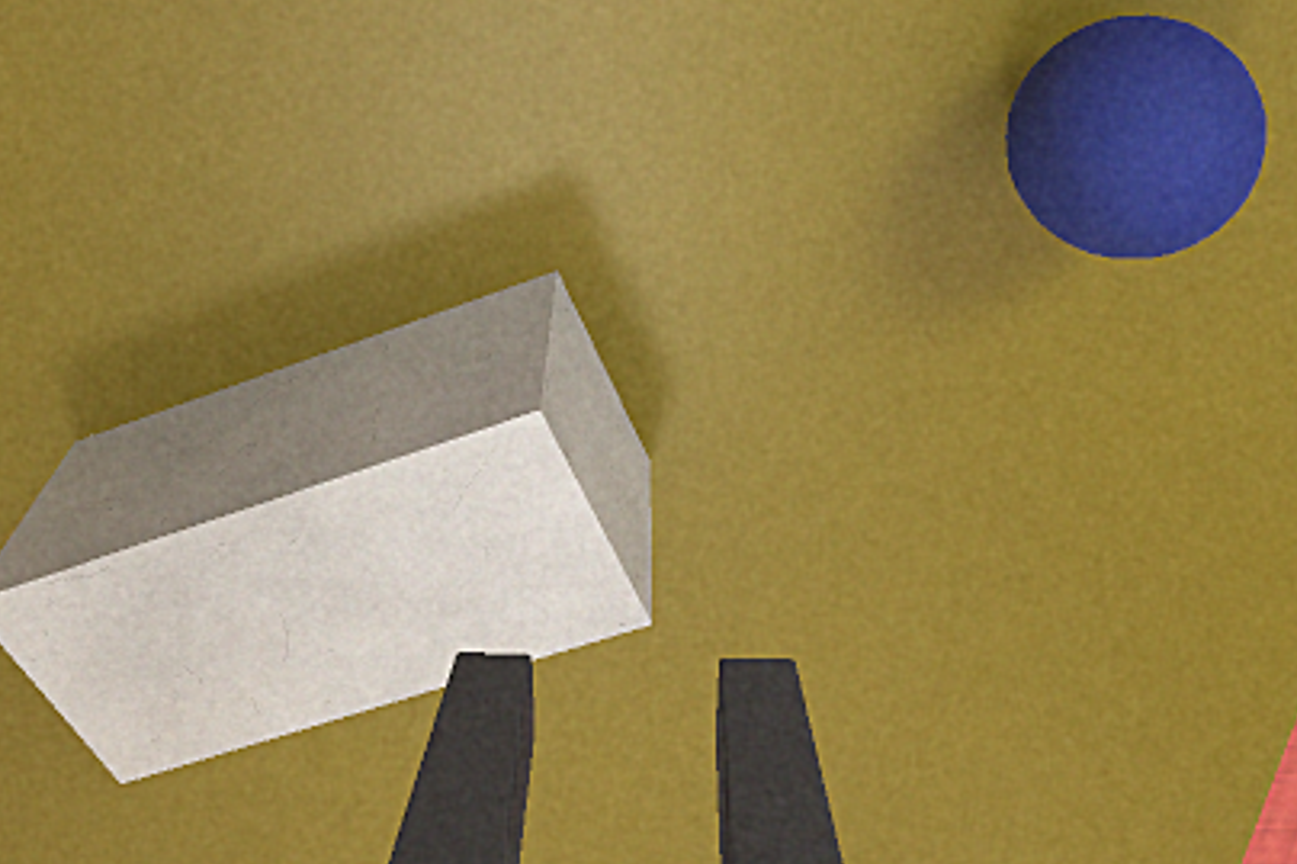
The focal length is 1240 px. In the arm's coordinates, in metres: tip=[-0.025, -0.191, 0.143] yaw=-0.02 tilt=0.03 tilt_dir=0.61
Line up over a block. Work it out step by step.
Block: pixel (332, 534)
Going straight down, the gripper lands at: (632, 164)
Gap right in the picture ~ -0.049 m
Gap up in the picture ~ -0.048 m
Picture right, in the arm's axes = (cos(yaw), sin(yaw)) = (cos(-0.02), sin(-0.02)) = (1.000, -0.020)
Picture up, in the arm's axes = (-sin(yaw), cos(yaw)) = (0.020, 1.000)
Move = gap right * picture right + gap up * picture up = -0.049 * (1.000, -0.020) + (-0.048) * (0.020, 1.000) = (-0.050, -0.047) m
Goal = tip + move = (-0.025, -0.191) + (-0.050, -0.047) = (-0.075, -0.238) m
Distance to move = sqrt((-0.050)**2 + (-0.047)**2) = 0.069 m
Lined up before the move (within 0.02 m)? 0.069 >= 0.02, so no
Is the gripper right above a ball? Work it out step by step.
Ball: pixel (1134, 136)
Going straight down, the gripper lands at: (632, 164)
Gap right in the picture ~ 0.076 m
Gap up in the picture ~ 0.021 m
Picture right, in the arm's axes = (cos(yaw), sin(yaw)) = (cos(-0.02), sin(-0.02)) = (1.000, -0.020)
Picture up, in the arm's axes = (-sin(yaw), cos(yaw)) = (0.020, 1.000)
Move = gap right * picture right + gap up * picture up = 0.076 * (1.000, -0.020) + 0.021 * (0.020, 1.000) = (0.076, 0.019) m
Goal = tip + move = (-0.025, -0.191) + (0.076, 0.019) = (0.051, -0.172) m
Distance to move = sqrt(0.076**2 + 0.019**2) = 0.078 m
Lined up (within 0.02 m)? 0.078 >= 0.02, so no
